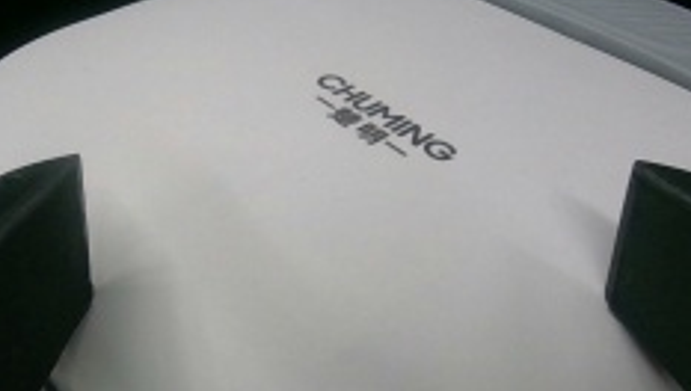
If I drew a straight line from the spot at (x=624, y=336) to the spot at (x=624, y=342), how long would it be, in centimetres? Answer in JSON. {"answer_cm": 0.1}
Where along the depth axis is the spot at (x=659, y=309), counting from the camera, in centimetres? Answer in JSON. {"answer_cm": 9.0}
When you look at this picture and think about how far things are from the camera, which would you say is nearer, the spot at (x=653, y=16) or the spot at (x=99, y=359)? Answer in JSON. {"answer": "spot at (x=99, y=359)"}
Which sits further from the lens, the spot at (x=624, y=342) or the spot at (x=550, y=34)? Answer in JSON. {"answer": "spot at (x=550, y=34)"}
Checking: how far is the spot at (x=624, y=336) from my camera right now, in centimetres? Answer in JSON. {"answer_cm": 9.8}
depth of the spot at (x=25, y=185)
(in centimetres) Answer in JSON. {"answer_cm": 8.1}
